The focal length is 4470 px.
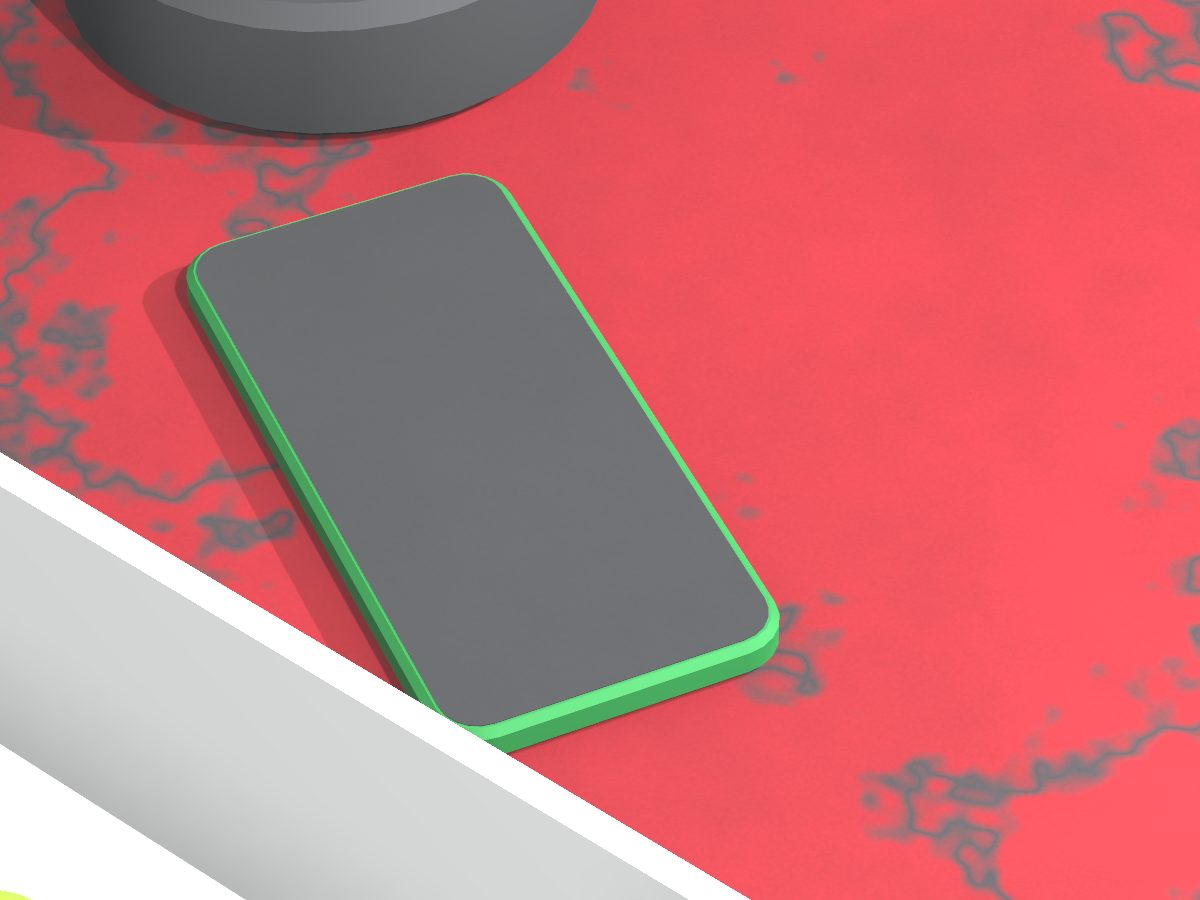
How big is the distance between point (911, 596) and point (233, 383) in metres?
0.14

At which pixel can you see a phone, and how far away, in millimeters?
(480, 463), 844 millimeters

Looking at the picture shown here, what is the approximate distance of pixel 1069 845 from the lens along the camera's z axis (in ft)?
2.59

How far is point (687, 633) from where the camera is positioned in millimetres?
813

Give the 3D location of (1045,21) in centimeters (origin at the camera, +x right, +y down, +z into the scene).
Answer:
(9.4, -9.1, 94.8)

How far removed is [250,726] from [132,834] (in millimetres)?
57

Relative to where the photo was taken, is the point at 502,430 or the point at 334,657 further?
the point at 502,430

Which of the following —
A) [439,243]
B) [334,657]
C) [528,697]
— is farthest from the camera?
[439,243]

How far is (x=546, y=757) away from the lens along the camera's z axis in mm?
803

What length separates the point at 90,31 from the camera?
933mm

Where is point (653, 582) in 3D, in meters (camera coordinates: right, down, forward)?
(0.010, 0.024, 0.822)

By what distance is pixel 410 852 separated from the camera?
729mm

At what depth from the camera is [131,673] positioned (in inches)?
29.67

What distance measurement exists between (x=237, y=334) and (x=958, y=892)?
0.617 feet

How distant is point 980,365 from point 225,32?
0.17 m

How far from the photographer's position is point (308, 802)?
0.74 metres

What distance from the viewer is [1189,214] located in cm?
90.5

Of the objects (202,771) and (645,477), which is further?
(645,477)
